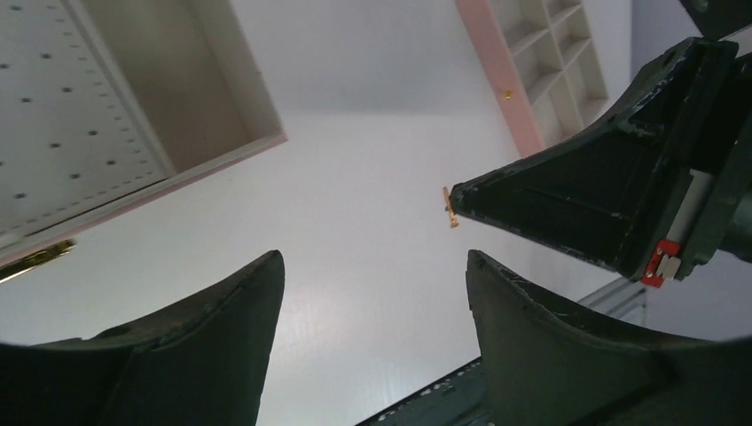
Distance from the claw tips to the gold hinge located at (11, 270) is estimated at 12.6 centimetres.
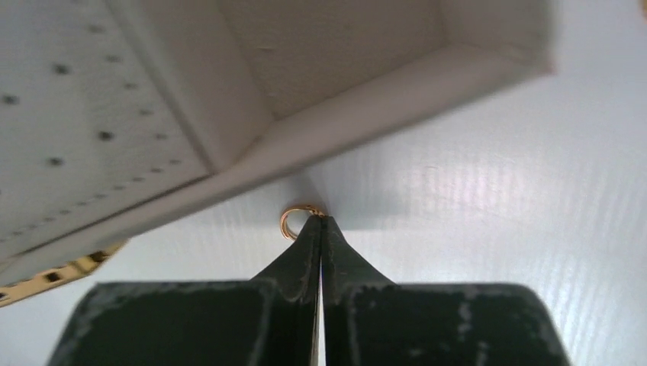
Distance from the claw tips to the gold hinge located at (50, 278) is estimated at 9.7 centimetres.
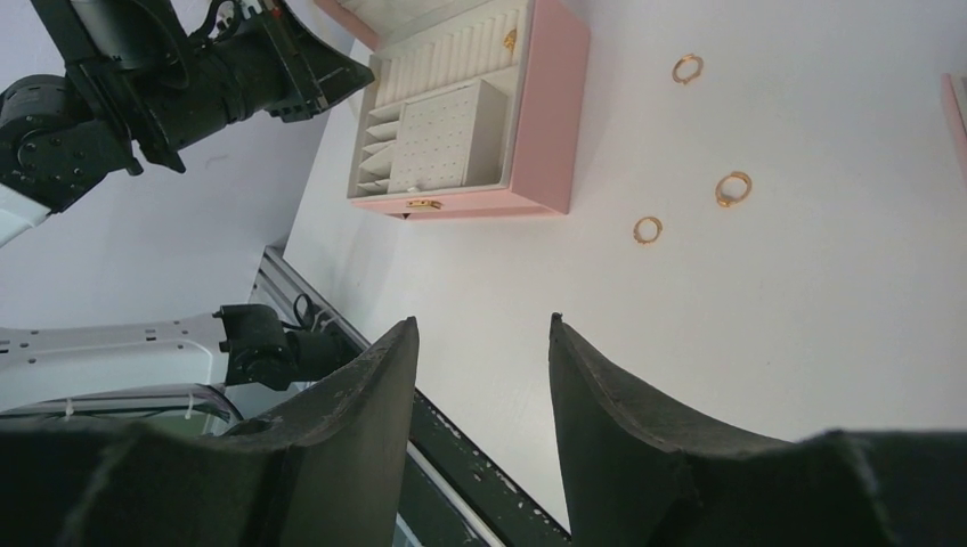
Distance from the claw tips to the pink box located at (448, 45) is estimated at 39.4 centimetres.
